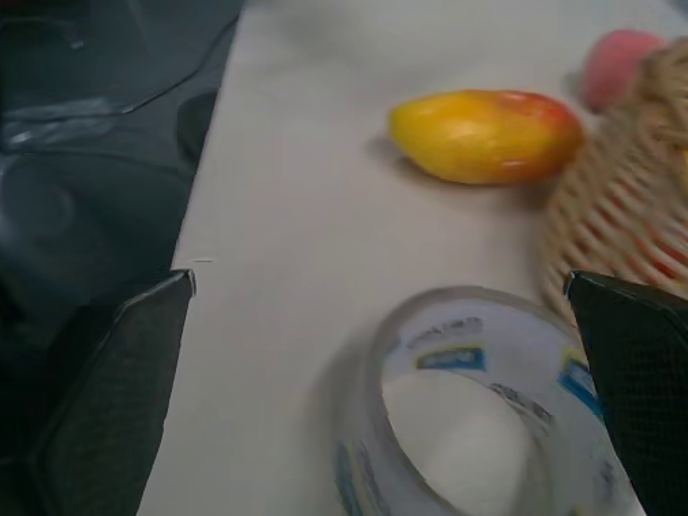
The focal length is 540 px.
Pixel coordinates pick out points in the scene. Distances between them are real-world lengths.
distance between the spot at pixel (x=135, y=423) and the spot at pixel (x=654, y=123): 20 cm
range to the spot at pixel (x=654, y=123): 19 cm
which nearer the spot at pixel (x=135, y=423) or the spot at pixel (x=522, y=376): The spot at pixel (x=135, y=423)
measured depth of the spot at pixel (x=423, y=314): 19 cm
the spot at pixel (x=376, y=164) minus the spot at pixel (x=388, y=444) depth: 16 cm
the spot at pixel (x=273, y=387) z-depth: 21 cm
